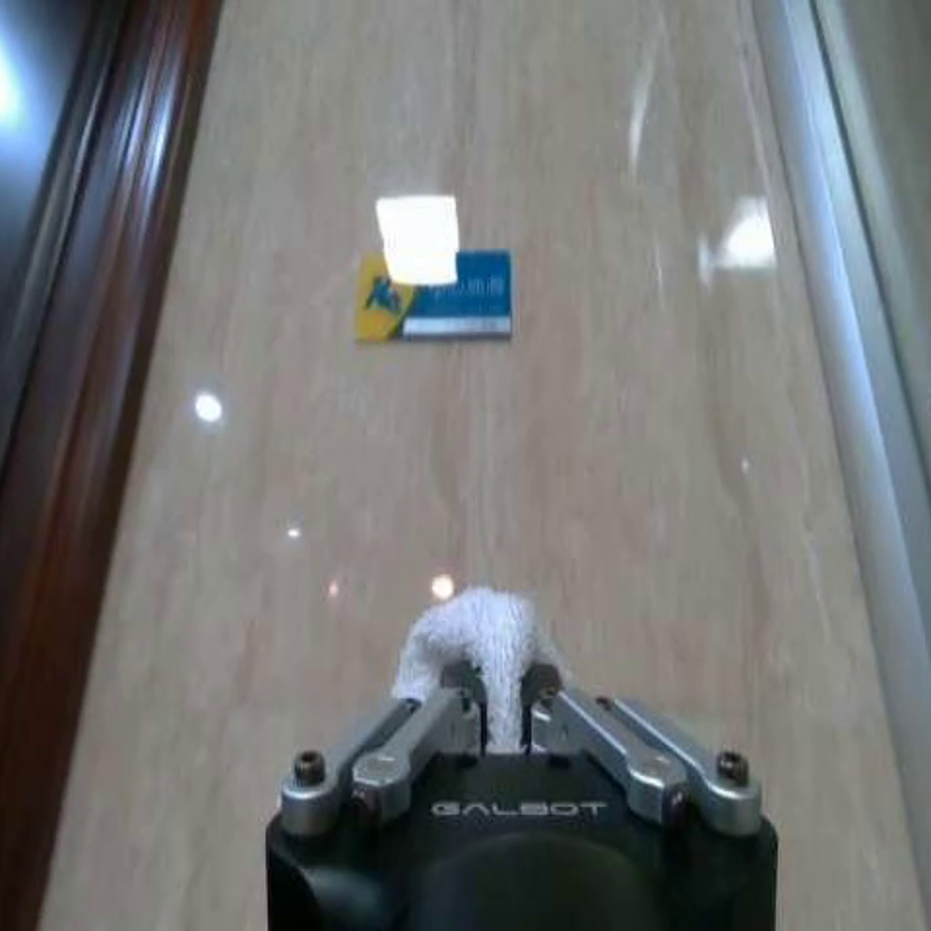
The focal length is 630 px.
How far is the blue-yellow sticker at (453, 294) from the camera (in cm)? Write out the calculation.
Actual span ≈ 12.6 cm
Opposite edges: (358, 298), (511, 293)
Span in pixels = sqrt((511 - 358)^2 + (298 - 293)^2) = 153 px
Distance = focal length * actual span / span in pixels = 630 * 12.6 / 153 = 51.9 cm
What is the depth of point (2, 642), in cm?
42.4
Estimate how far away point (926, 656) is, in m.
0.396
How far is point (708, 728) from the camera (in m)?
0.396
